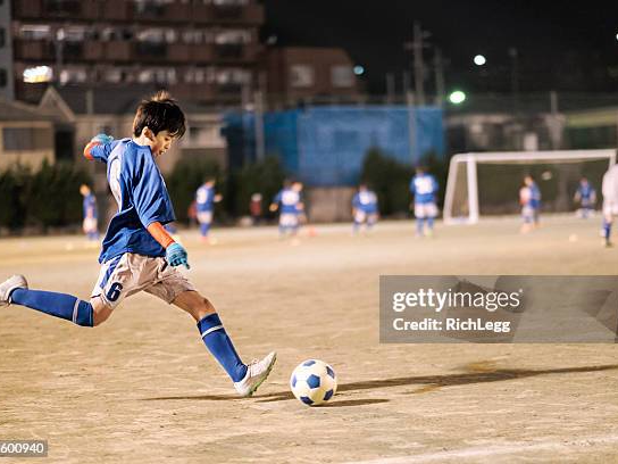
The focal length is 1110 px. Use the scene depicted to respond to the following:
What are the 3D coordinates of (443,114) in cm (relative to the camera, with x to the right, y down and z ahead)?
(729, -637, 6011)

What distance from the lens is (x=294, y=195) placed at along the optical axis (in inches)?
1310

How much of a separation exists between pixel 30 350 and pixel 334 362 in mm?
2941

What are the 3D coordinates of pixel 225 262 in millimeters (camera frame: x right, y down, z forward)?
(-1709, 616, 22747)

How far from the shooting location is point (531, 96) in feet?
183

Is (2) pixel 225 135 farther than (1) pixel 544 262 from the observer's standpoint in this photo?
Yes

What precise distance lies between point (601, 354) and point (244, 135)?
50.9 meters

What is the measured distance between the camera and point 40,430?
628cm

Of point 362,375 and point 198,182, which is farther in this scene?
point 198,182

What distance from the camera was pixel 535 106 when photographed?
190 feet

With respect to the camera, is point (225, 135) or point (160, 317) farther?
point (225, 135)

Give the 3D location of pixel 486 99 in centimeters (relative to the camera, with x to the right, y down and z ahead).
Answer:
(1003, -746, 6259)

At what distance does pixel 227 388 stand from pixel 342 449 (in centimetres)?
221

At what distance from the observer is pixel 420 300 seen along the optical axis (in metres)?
12.5

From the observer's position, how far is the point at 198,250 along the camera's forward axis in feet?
92.0

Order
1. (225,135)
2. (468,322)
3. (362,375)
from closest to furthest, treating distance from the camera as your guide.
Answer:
1. (362,375)
2. (468,322)
3. (225,135)

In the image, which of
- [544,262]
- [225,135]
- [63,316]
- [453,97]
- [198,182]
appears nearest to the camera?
[63,316]

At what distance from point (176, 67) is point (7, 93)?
10704 mm

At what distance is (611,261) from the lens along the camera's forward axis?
728 inches

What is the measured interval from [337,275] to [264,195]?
32747mm

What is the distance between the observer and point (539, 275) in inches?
633

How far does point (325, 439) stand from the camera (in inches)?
231

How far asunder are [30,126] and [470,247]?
31.5 m
